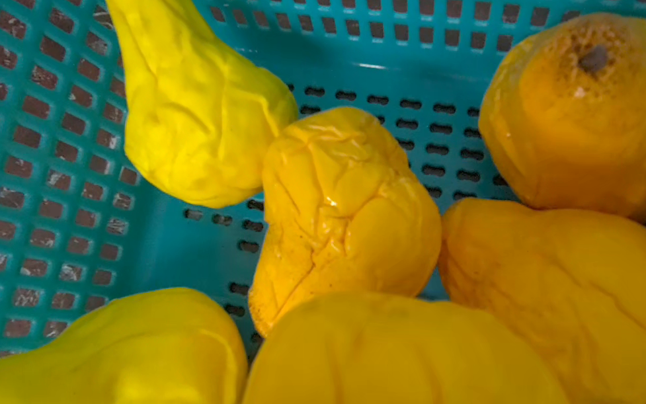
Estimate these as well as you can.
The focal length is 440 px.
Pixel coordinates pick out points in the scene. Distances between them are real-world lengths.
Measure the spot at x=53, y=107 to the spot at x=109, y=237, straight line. 53 mm.
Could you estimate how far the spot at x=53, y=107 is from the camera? 186 mm.
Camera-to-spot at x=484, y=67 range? 190 mm.
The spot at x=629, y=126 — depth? 115 mm.
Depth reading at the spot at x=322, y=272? 139 mm.
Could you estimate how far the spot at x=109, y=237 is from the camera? 208 mm.
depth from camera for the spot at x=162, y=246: 218 mm.
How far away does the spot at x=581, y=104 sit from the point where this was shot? 117 mm.
